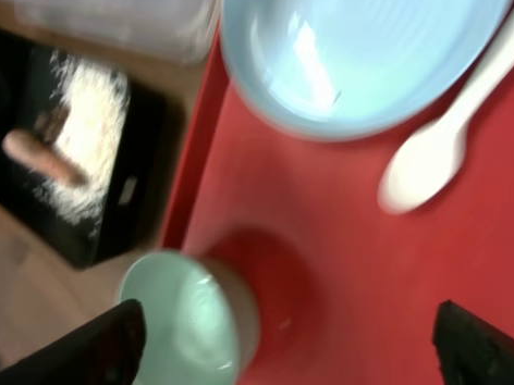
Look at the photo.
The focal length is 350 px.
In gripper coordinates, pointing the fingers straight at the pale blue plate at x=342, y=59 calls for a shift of 3 cm to the right and 5 cm up.
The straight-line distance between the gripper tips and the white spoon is 14 cm.
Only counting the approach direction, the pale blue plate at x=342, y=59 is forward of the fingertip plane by 18 cm.
